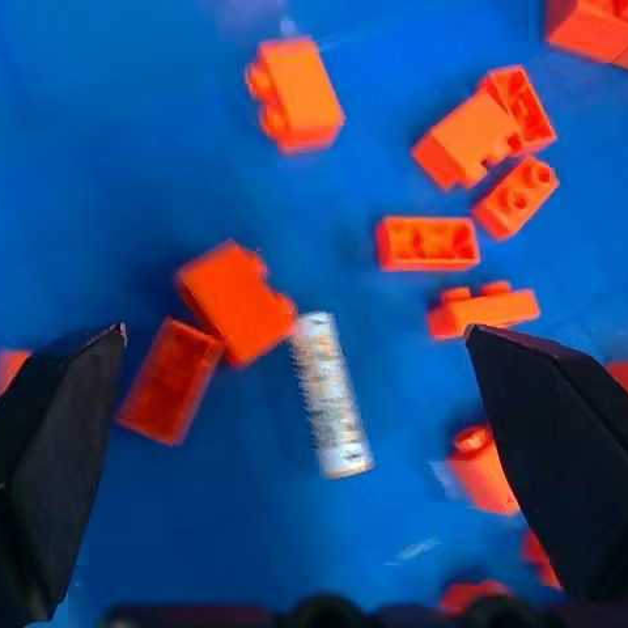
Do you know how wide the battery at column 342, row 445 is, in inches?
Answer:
0.5 in.
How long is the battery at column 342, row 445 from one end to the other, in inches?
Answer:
1.8 in.
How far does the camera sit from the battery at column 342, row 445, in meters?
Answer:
0.139 m.
